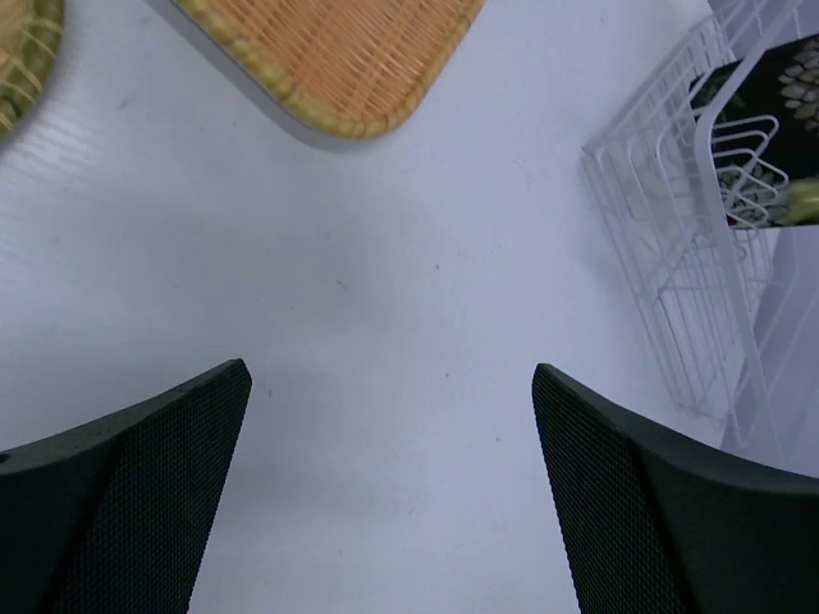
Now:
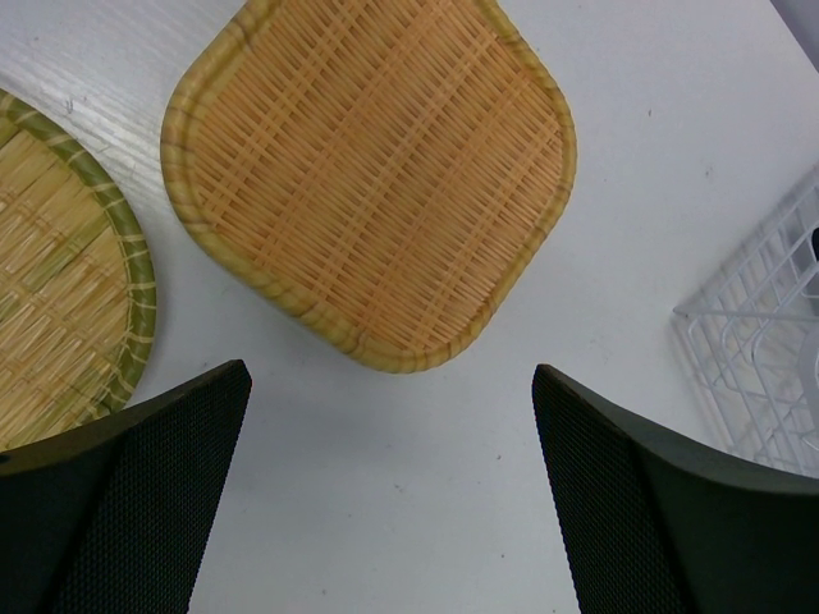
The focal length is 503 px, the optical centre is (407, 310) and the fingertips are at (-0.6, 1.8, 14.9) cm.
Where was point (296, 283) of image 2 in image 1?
[225, 9]
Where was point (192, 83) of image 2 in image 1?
out of view
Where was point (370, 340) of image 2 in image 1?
[306, 94]
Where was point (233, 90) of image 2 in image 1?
out of view
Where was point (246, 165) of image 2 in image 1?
out of view
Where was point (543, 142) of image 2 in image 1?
out of view
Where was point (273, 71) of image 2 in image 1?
out of view
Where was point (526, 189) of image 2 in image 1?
out of view
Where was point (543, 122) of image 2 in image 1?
out of view
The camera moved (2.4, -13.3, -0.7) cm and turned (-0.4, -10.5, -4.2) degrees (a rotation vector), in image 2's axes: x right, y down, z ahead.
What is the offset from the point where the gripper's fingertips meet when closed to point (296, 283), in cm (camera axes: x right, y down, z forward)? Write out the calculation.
Match in image 1: (225, 9)
Lens distortion: small
With the camera's turn undone = (225, 9) rotated by (0.4, 10.5, 4.2) degrees = (345, 9)
Disparity in y = 9 - 283 = -274 px
Pixels from centre = 9 - 310 = -301 px
Depth = (focal length * move down - pixels from centre * move ahead) / disparity = (503 * (-13.3) - (-301) * (-0.7)) / (-274) = (-6689.9 - 210.7) / (-274) = -6900.6 / (-274) = 25.2 cm
Right of the camera = (x - centre x) * depth / focal length = (296 - 407) * 25.2 / 503 = -5.6 cm
Down from the camera = (y - centre y) * depth / focal length = (283 - 310) * 25.2 / 503 = -1.4 cm
Offset = (right, down, depth) - fingertips = (-5.6, -1.4, 25.2) - (-0.6, 1.8, 14.9) = (-5.0, -3.2, 10.3) cm
Would closing now pinch that exact spot? no
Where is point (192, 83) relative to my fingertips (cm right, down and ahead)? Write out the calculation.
Match in image 1: out of view, so can't triangulate
Estimated depth ~ 21.5 cm
Right of the camera = (x - centre x) * depth / focal length = (192 - 407) * 21.5 / 503 = -9.2 cm
Down from the camera = (y - centre y) * depth / focal length = (83 - 310) * 21.5 / 503 = -9.7 cm
Offset = (right, down, depth) - fingertips = (-9.2, -9.7, 21.5) - (-0.6, 1.8, 14.9) = (-8.6, -11.5, 6.6) cm
Would closing now pinch that exact spot? no
